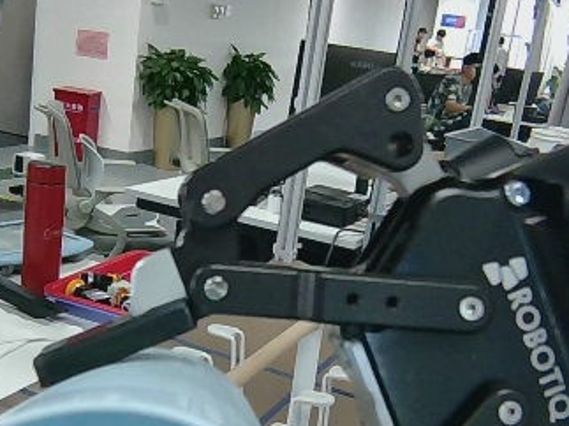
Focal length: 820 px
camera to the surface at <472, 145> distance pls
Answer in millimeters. Around 207 mm.
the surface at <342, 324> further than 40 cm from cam No.
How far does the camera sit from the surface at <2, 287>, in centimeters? Around 127.7 cm.
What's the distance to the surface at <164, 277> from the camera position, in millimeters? Around 182 mm.
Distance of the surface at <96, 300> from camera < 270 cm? Yes.
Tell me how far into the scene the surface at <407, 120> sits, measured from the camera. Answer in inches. Around 7.5 in.
